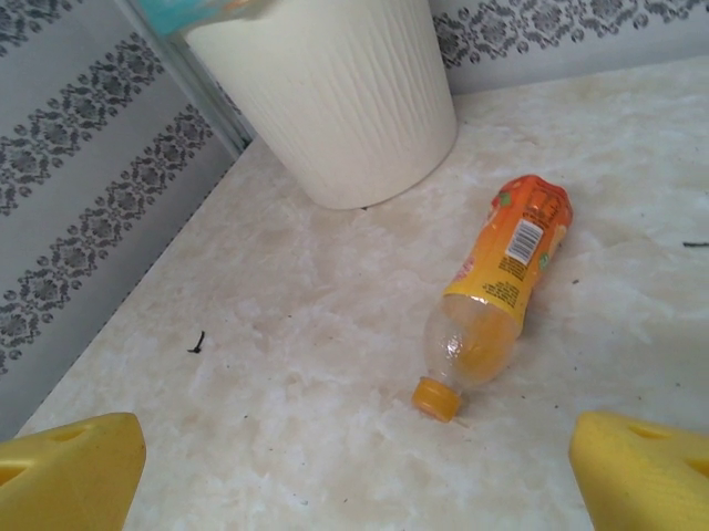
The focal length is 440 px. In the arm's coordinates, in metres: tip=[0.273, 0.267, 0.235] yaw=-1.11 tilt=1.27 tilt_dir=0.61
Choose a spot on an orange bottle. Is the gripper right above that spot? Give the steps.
Orange bottle: at (473, 326)
Going straight down, the gripper lands: below the image
Error right in the image ≈ 0.008 m
Error up in the image ≈ 0.140 m
Image right, in the arm's axes = (cos(yaw), sin(yaw)) = (cos(-1.11), sin(-1.11)) = (0.445, -0.896)
Image up, in the arm's axes = (-sin(yaw), cos(yaw)) = (0.896, 0.445)
Move = error right * image right + error up * image up = 0.008 * (0.445, -0.896) + 0.140 * (0.896, 0.445) = (0.129, 0.055) m
New position = tip + move = (0.273, 0.267) + (0.129, 0.055) = (0.402, 0.322) m
Distance to move = sqrt(0.129^2 + 0.055^2) = 0.140 m
Lined up (within 0.02 m)? 0.140 >= 0.02, so no
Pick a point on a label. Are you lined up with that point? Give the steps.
Label: at (530, 216)
Going straight down, the gripper lands: below the image
Error right in the image ≈ 0.070 m
Error up in the image ≈ 0.219 m
Image right, in the arm's axes = (cos(yaw), sin(yaw)) = (cos(-1.11), sin(-1.11)) = (0.445, -0.896)
Image up, in the arm's axes = (-sin(yaw), cos(yaw)) = (0.896, 0.445)
Move = error right * image right + error up * image up = 0.070 * (0.445, -0.896) + 0.219 * (0.896, 0.445) = (0.227, 0.035) m
New position = tip + move = (0.273, 0.267) + (0.227, 0.035) = (0.500, 0.302) m
Distance to move = sqrt(0.227^2 + 0.035^2) = 0.230 m
Lined up (within 0.02 m)? 0.230 >= 0.02, so no
